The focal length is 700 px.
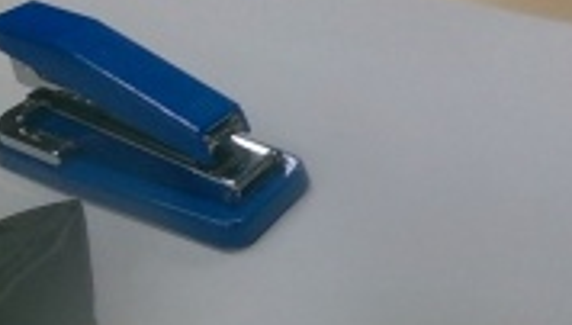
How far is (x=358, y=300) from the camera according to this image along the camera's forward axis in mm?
218

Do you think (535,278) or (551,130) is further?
(551,130)

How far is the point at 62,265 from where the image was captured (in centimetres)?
8.6

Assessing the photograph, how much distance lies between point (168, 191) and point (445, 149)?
0.359 feet

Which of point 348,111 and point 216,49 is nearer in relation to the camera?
point 348,111

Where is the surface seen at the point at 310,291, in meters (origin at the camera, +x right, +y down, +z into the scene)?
(0.008, 0.041, 0.224)

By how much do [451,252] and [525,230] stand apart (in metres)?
0.028

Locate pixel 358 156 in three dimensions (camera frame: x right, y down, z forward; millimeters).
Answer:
(30, -3, 282)

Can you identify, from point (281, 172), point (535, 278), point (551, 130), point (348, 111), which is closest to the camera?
point (535, 278)

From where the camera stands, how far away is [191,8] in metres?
0.420

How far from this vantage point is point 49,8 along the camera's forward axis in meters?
0.284

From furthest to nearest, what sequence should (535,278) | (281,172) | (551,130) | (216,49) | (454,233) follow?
1. (216,49)
2. (551,130)
3. (281,172)
4. (454,233)
5. (535,278)

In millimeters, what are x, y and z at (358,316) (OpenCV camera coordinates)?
(23, 47, 212)

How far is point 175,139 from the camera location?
25.0cm

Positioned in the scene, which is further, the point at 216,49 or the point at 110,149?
the point at 216,49

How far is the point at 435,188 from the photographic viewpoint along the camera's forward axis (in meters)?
0.260

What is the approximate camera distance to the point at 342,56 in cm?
35.2

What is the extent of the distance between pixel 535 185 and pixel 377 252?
6.9cm

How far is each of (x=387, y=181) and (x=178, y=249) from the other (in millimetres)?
81

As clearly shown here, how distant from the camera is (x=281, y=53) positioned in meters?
0.363

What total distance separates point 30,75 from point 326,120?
121 millimetres

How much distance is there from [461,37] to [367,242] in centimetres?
16.3

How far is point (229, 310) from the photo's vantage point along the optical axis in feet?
0.727
